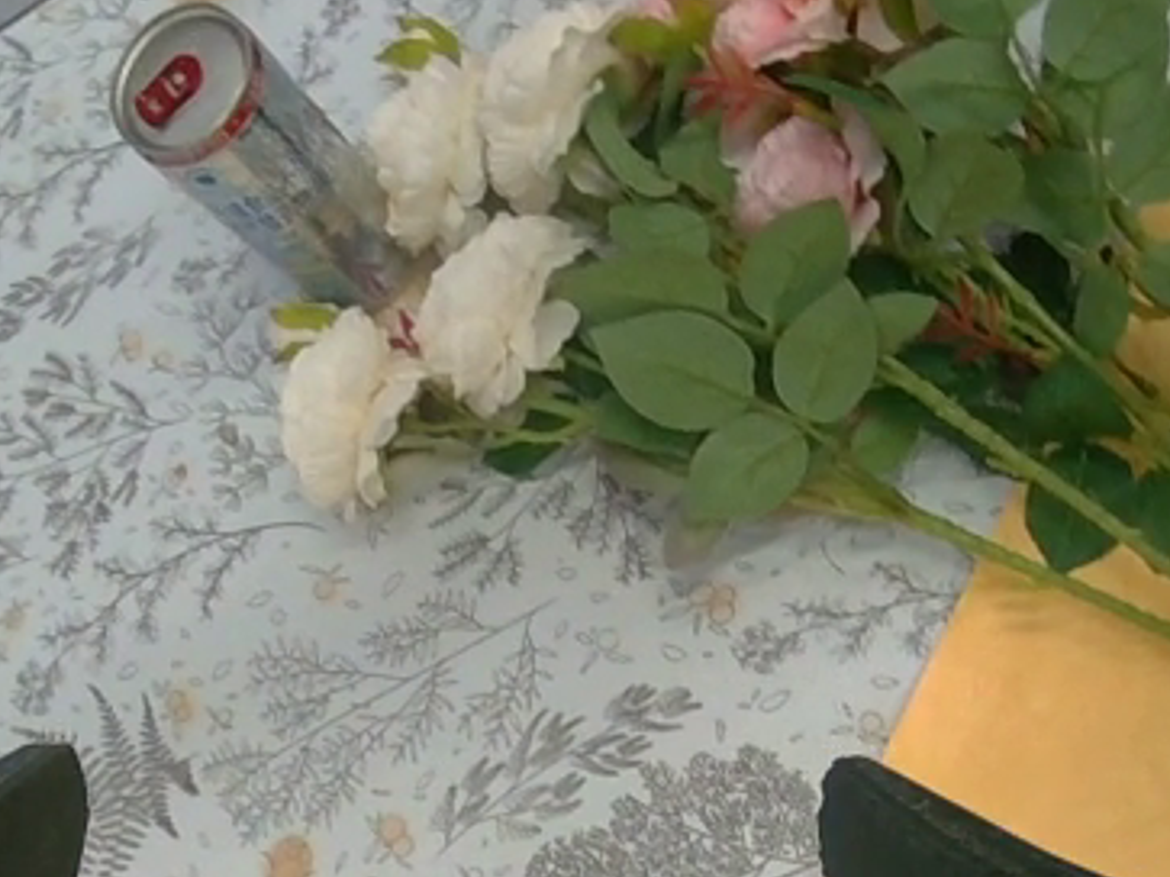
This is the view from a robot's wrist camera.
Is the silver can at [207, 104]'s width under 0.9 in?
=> No.
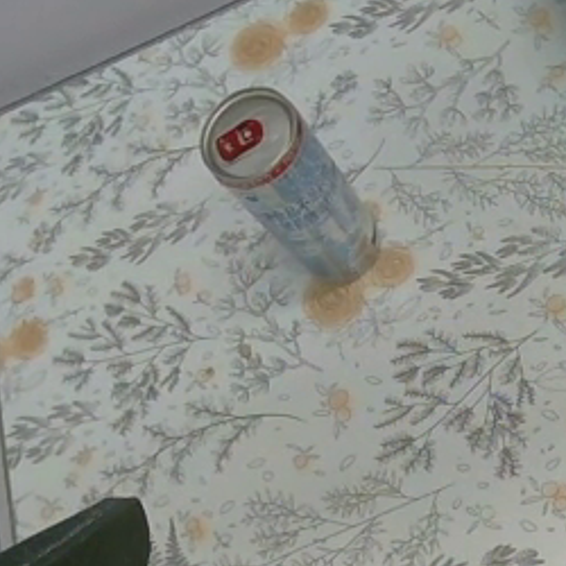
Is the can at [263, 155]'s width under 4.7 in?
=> Yes.
